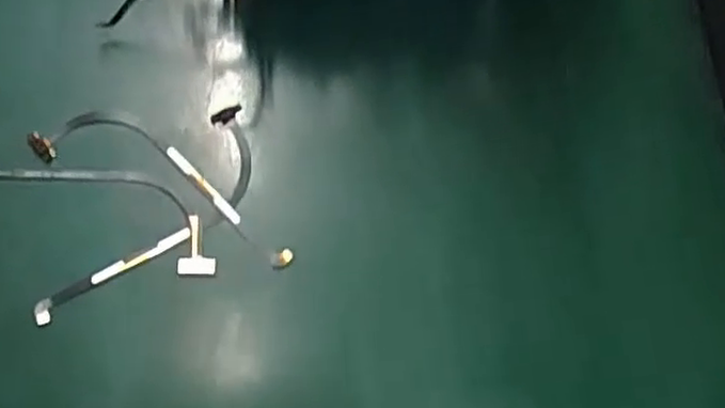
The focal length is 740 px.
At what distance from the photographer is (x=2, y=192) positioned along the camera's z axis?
0.213m

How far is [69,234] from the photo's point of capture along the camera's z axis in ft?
0.703

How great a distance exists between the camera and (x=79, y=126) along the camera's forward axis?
220 millimetres

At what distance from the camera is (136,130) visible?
0.223 m

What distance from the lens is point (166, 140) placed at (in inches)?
8.81

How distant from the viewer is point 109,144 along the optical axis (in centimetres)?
22.1

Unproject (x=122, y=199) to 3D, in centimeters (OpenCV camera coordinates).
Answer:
(-7.5, -0.2, 21.9)

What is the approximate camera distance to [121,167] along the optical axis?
220mm

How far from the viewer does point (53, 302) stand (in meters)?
0.206

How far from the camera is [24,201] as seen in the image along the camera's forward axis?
214 millimetres

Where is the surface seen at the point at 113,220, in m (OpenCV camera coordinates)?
(-0.077, 0.005, 0.217)
